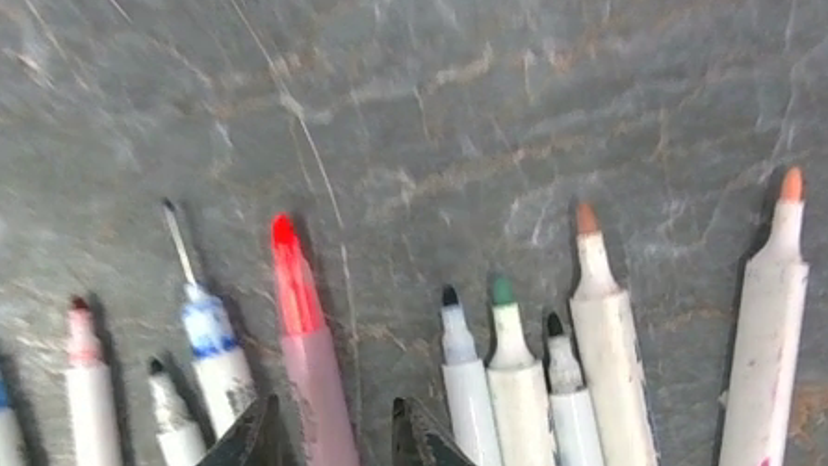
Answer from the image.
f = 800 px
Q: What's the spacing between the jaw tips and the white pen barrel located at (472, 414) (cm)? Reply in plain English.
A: The gap from the gripper tips to the white pen barrel located at (472, 414) is around 4.0 centimetres.
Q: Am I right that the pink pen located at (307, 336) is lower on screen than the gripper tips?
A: No.
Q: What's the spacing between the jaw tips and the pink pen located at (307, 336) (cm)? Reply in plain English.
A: The gap from the gripper tips to the pink pen located at (307, 336) is around 2.9 centimetres.
